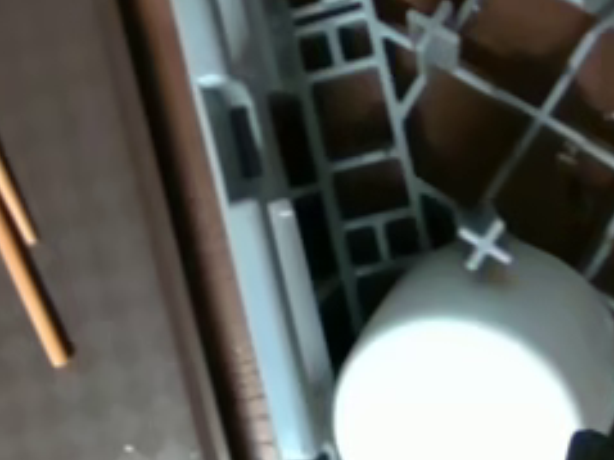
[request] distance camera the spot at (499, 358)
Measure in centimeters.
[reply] about 19.0 centimeters
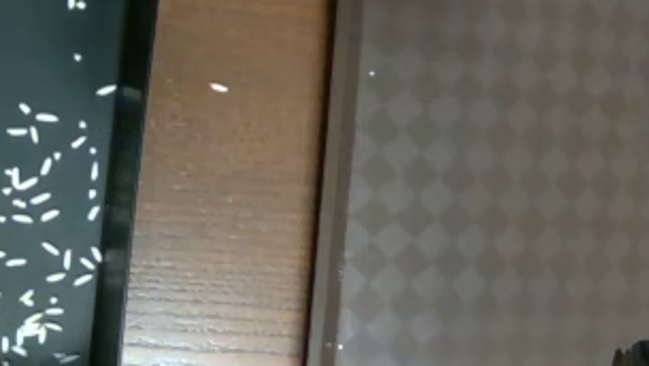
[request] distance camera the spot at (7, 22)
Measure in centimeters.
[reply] about 23.0 centimeters
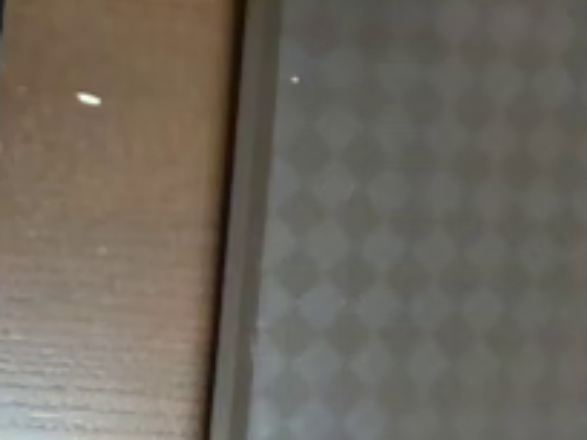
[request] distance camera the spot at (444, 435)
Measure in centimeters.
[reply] about 29.8 centimeters
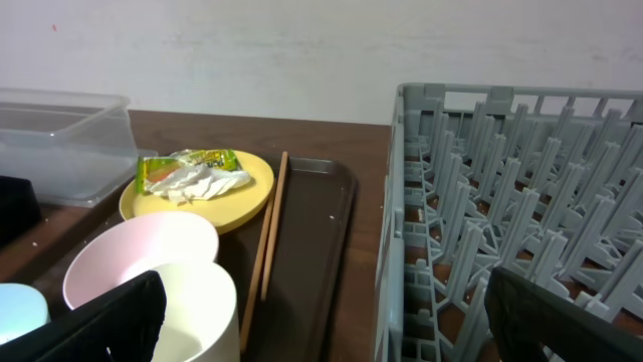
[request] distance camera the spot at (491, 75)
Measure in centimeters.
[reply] about 52.3 centimeters
